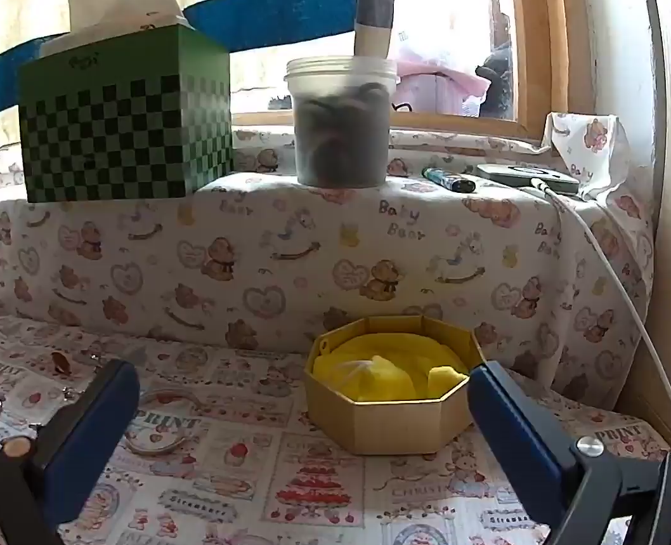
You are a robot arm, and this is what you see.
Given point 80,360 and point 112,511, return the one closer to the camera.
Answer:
point 112,511
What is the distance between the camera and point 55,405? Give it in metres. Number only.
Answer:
0.226
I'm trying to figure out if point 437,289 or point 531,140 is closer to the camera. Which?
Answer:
point 437,289
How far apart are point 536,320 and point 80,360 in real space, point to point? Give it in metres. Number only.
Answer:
0.405
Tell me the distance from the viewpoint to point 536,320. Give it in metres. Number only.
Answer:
0.310
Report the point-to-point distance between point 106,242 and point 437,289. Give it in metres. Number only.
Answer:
0.289
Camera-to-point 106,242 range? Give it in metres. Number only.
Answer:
0.304
